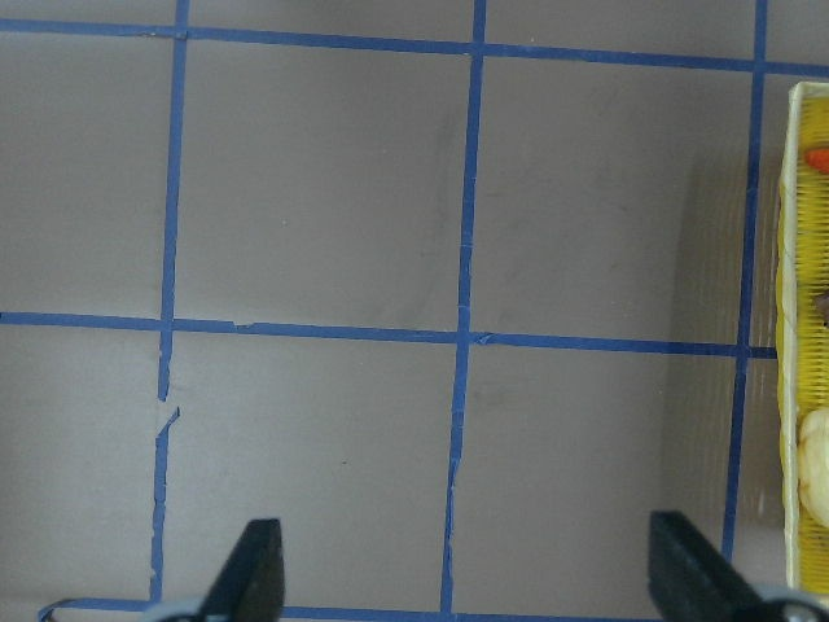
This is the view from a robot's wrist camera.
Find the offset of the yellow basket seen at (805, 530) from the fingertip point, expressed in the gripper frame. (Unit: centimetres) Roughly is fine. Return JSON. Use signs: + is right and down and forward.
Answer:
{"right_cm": 29, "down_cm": 15, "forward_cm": 31}
